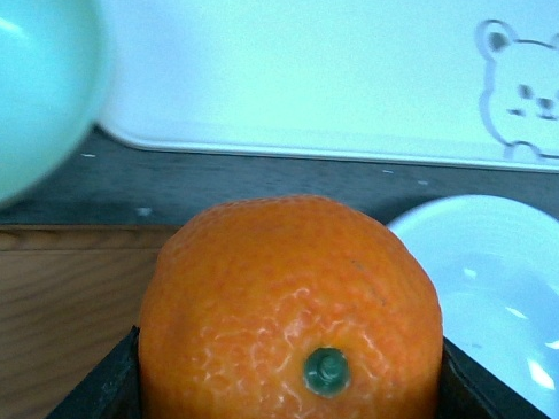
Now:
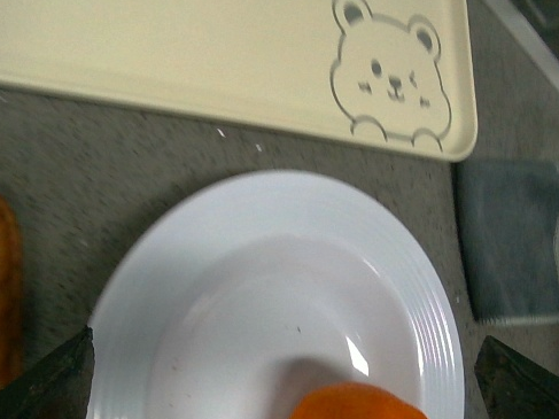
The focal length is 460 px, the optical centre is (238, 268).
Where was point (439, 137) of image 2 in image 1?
out of view
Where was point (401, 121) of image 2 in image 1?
[554, 140]
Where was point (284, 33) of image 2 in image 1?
[435, 71]
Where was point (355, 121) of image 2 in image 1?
[508, 145]
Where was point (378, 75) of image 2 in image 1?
[527, 98]
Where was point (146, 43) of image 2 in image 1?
[319, 98]
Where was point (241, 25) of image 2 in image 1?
[397, 70]
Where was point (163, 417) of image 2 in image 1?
out of view
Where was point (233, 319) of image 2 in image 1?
hidden
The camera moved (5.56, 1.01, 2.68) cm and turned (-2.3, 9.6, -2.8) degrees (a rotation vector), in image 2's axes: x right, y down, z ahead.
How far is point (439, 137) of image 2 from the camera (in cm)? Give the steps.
Match in image 1: out of view, so can't triangulate
Depth ≈ 33.8 cm
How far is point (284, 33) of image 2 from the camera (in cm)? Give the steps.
Match in image 1: (435, 71)
Lens distortion: small
Corrected for the turn = (435, 71) rotated by (2.3, -9.6, 2.8) degrees = (361, 68)
Parallax in x = 361 − 284 = 77 px
Pixels from centre = 361 − 238 = 123 px
Depth = (focal length × move right − pixels from centre × move ahead) / parallax = (460 × 5.56 − 123 × 2.68) / 77 = (2557.6 − 329.64) / 77 = 2227.96 / 77 = 28.9 cm
